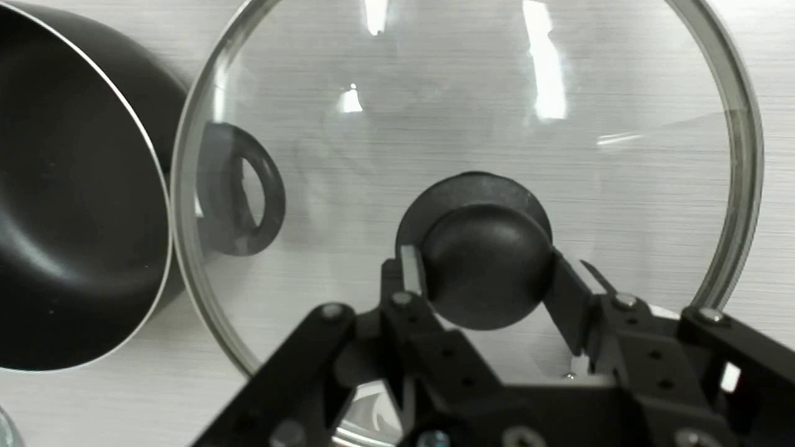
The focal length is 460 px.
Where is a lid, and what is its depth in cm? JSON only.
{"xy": [365, 97], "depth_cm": 34.6}
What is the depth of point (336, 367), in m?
0.10
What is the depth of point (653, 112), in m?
0.33
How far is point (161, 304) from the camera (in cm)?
30.8
